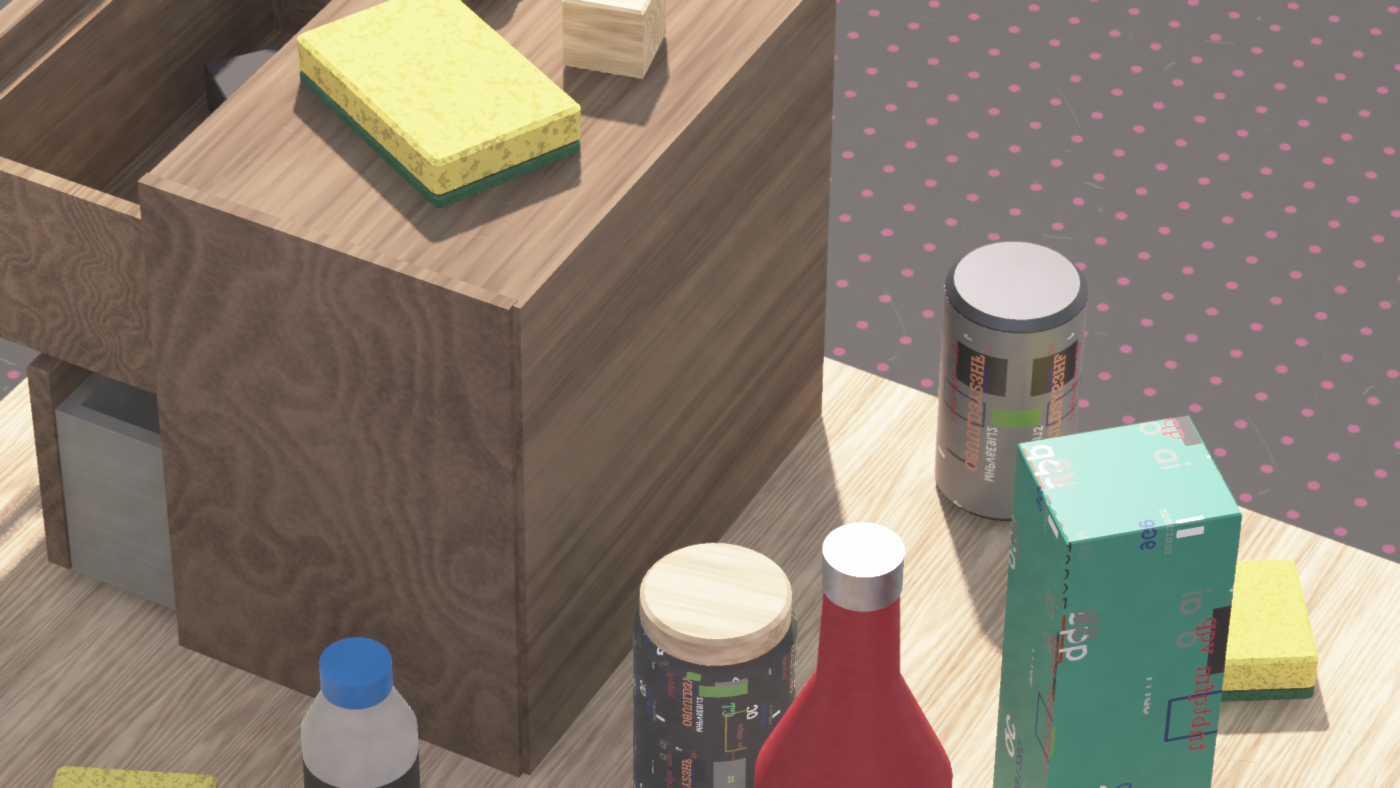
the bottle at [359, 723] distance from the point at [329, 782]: 0.03 m
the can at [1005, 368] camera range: 2.03 m
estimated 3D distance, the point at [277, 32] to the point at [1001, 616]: 0.46 m
